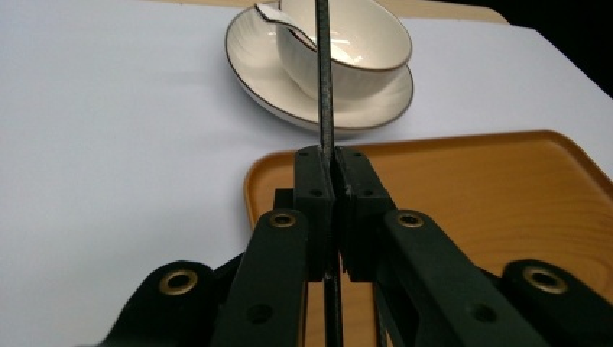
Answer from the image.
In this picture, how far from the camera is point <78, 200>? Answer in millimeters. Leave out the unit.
190
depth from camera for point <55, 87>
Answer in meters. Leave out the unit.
0.232
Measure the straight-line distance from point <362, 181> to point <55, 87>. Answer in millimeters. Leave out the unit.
258
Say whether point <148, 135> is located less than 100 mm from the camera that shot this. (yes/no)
no
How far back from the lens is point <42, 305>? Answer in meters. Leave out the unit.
0.156
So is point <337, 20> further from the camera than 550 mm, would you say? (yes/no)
no
